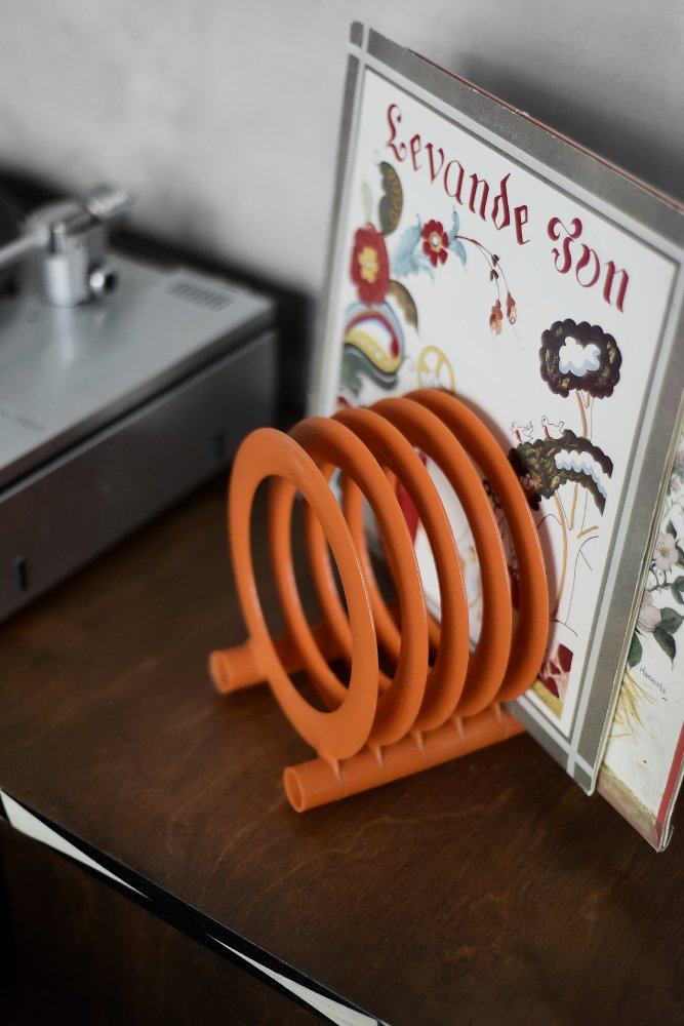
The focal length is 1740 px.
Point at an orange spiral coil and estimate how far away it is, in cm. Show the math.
Pixel: (366, 623)
Endpoints: (381, 401), (388, 780)
Span in pixels = √((388 - 381)² + (780 - 401)²) = 379 px
Real span ≈ 18.5 cm
Depth = focal length · real span / span in pixels = 1740 · 18.5 / 379 = 84.9 cm
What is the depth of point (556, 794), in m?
0.881
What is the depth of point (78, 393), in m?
0.965
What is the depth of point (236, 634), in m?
0.965
